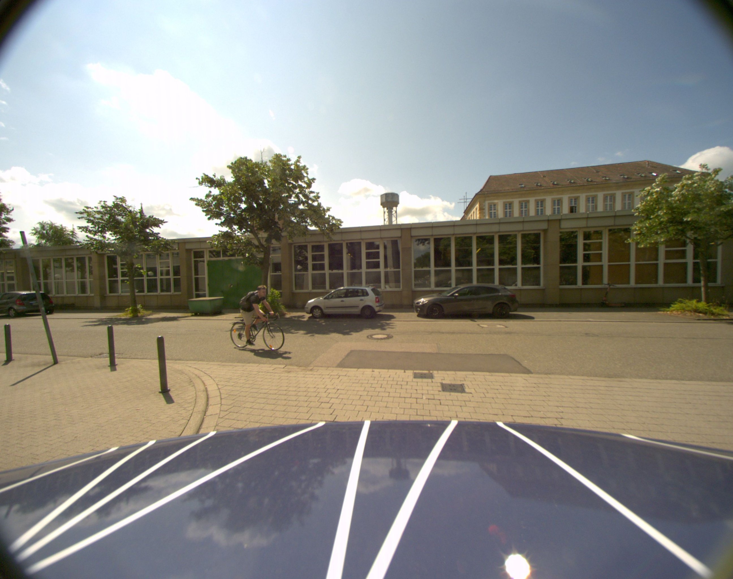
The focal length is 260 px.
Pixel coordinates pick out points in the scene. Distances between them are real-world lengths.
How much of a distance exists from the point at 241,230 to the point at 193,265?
7.97 m

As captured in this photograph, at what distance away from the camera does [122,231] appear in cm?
1366

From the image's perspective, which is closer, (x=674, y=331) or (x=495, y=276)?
(x=674, y=331)

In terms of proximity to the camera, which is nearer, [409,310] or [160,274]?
[409,310]

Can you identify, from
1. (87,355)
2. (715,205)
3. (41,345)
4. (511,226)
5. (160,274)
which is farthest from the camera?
(160,274)

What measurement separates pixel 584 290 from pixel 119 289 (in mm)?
31462

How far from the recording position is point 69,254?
19.4 metres

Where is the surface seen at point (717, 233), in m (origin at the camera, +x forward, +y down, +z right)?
(8.58, -1.96, 11.65)

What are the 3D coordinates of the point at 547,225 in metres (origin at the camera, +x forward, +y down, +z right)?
(13.41, -3.48, 9.38)

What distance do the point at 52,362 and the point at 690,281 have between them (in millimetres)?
24827

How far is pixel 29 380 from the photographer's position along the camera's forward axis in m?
5.01

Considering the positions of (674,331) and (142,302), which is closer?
(674,331)

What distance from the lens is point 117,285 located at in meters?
20.0

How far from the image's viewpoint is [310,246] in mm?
16479

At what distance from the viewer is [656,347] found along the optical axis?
6.87 meters

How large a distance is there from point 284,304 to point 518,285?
13925 millimetres

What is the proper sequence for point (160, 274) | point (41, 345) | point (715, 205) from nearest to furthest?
point (41, 345), point (715, 205), point (160, 274)

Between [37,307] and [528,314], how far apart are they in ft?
56.1

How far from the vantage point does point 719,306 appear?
1247 cm

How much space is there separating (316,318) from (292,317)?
6.71 ft

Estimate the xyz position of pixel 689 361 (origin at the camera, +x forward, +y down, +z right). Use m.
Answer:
(5.71, 1.52, 7.12)

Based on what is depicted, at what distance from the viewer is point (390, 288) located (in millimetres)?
15694

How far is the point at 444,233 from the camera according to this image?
1439 cm
